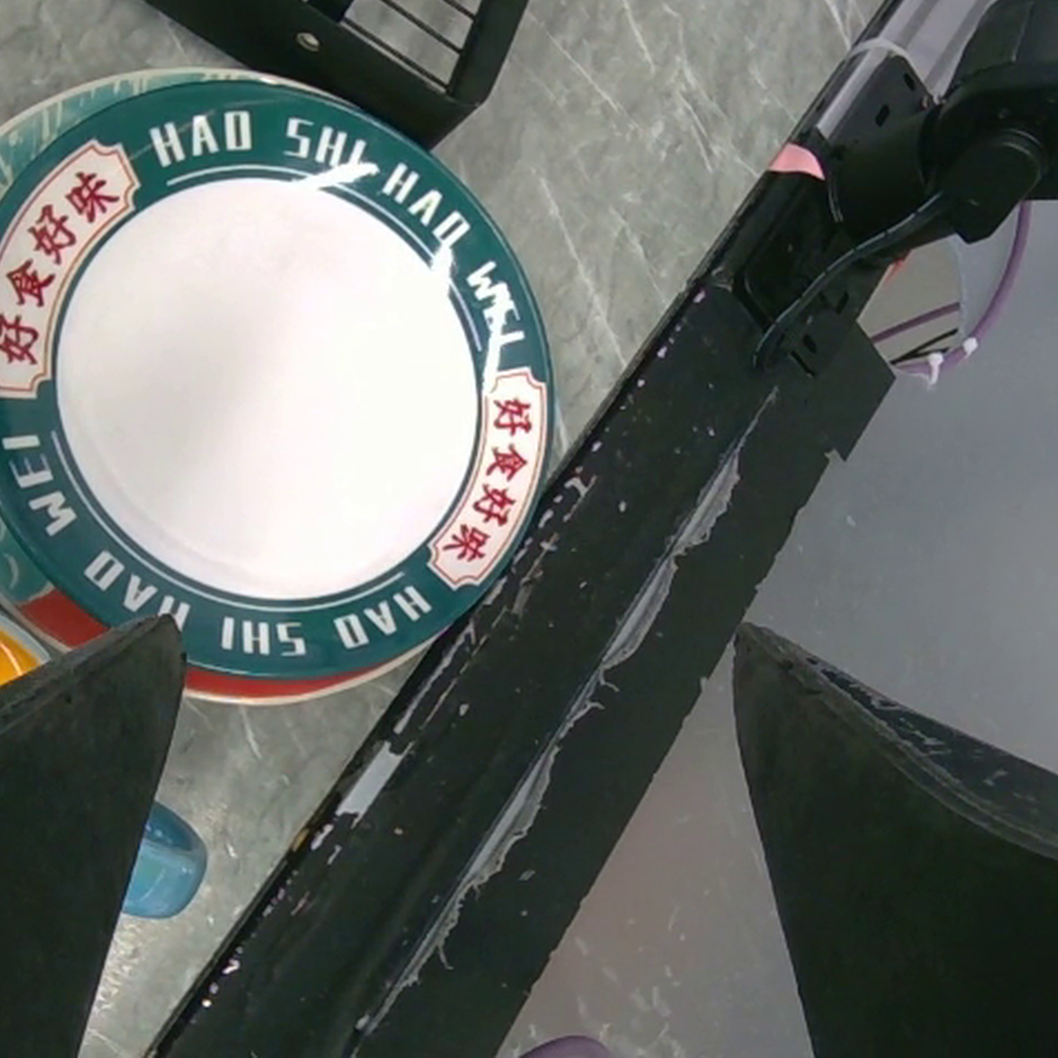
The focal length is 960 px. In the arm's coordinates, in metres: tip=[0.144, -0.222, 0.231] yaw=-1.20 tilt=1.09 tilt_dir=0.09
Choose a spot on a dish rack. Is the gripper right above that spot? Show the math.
Dish rack: at (365, 47)
Spot straight below the gripper: (176, 647)
Offset right in the image ≈ 0.036 m
Offset up in the image ≈ 0.201 m
Image right, in the arm's axes = (cos(yaw), sin(yaw)) = (cos(-1.20), sin(-1.20)) = (0.362, -0.932)
Image up, in the arm's axes = (-sin(yaw), cos(yaw)) = (0.932, 0.362)
Move = offset right × image right + offset up × image up = 0.036 × (0.362, -0.932) + 0.201 × (0.932, 0.362) = (0.200, 0.039) m
Goal = tip + move = (0.144, -0.222) + (0.200, 0.039) = (0.344, -0.183) m
Distance to move = √(0.200² + 0.039²) = 0.204 m
Lined up (within 0.02 m)? 0.204 ≥ 0.02, so no
